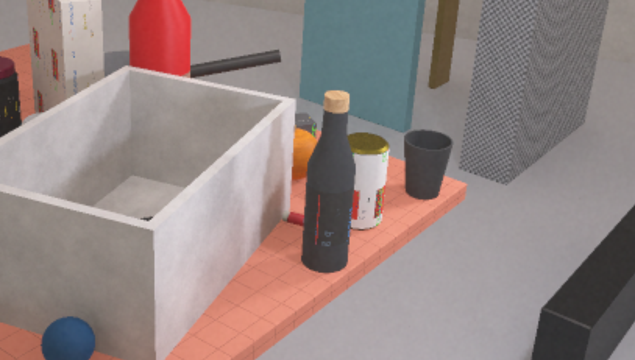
(1) Is it more than 90 centimeters from the camera to the can seen at [368, 178]?
(A) No
(B) Yes
Solution: B
(2) Is it more than 62 centimeters from the camera to the ball seen at [67, 343]?
(A) No
(B) Yes
Solution: B
(3) Is it more than 70 centimeters from the camera to the point at [75, 24]?
(A) No
(B) Yes
Solution: B
(4) Is it more than 48 centimeters from the camera to the point at [148, 248]?
(A) Yes
(B) No
Solution: A
(5) Is it more than 200 centimeters from the camera to the point at [493, 285]?
(A) No
(B) Yes
Solution: B
(6) Is it more than 300 centimeters from the camera to the point at [108, 167]?
(A) No
(B) Yes
Solution: A
